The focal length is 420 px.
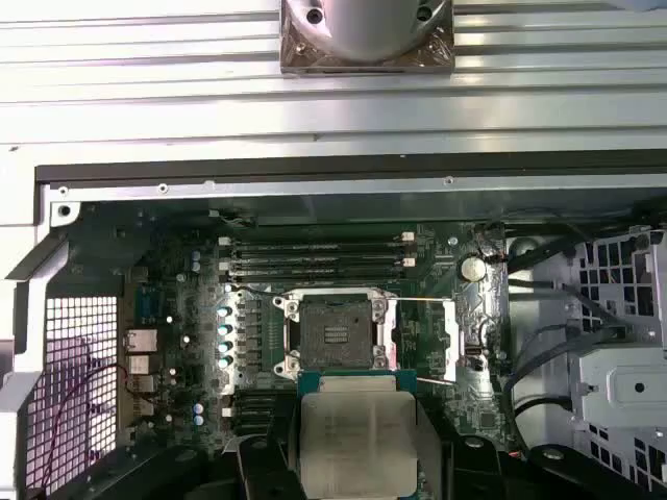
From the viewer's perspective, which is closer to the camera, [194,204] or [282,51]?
[194,204]

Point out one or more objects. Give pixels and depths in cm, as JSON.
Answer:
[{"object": "cpu", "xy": [354, 439], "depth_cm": 15.2}]

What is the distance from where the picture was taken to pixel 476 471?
0.322 feet

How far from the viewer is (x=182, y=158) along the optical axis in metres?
0.379

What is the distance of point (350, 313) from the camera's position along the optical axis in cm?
33.7

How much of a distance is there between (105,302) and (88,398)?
0.065 m

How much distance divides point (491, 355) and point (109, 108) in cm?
40.3

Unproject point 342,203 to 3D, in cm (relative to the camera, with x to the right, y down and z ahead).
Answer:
(0.8, -3.4, 27.8)

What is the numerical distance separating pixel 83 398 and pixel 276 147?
0.248m

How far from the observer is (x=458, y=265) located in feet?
1.122

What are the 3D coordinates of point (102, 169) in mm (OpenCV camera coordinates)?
(-112, -42, 201)

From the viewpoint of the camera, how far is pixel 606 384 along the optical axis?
0.832ft

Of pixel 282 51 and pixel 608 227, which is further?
pixel 282 51

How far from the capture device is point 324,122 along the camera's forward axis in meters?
0.378

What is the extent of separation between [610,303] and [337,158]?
0.809ft

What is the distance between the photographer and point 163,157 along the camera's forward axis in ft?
1.240

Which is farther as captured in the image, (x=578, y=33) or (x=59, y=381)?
(x=578, y=33)

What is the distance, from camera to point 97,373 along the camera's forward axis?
28.2 cm
